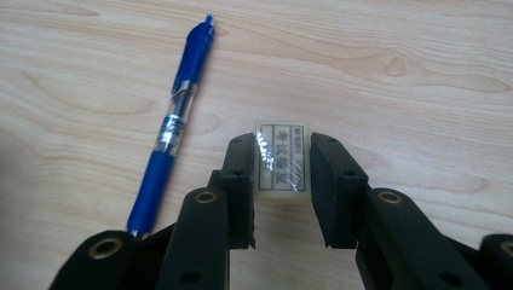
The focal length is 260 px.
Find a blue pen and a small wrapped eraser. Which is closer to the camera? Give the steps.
Blue pen: pixel (176, 121), depth ~ 13.8 cm
Small wrapped eraser: pixel (281, 161), depth ~ 10.3 cm
Depths: 10.3 < 13.8
Closer: small wrapped eraser
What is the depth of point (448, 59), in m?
0.150
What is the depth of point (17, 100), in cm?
16.3
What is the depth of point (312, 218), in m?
0.123
